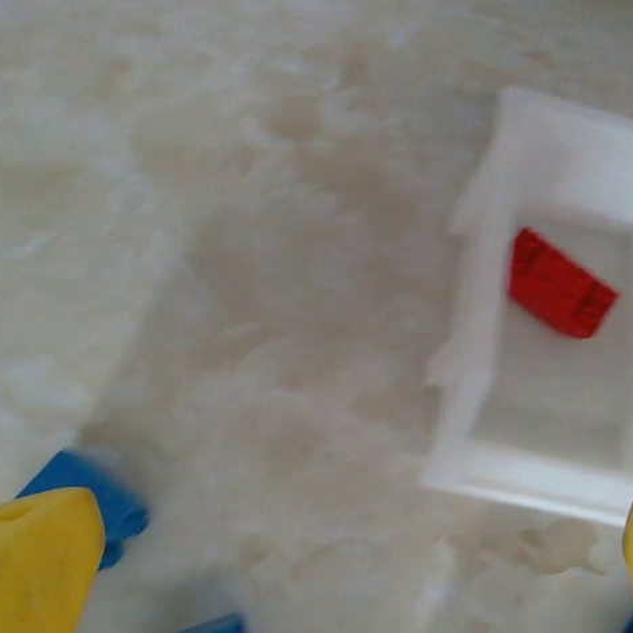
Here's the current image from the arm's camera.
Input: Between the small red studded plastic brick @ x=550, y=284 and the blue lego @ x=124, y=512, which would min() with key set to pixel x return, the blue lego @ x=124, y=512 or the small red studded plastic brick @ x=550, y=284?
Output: the blue lego
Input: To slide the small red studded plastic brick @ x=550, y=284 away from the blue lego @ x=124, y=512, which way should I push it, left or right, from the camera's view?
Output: right
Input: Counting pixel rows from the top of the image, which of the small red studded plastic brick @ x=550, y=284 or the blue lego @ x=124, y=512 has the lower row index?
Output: the small red studded plastic brick
